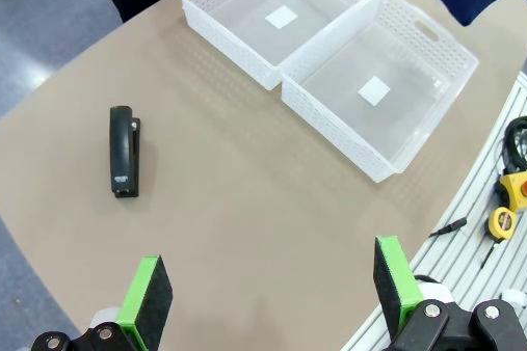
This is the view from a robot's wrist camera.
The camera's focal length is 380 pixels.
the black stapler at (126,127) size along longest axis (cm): 11.9
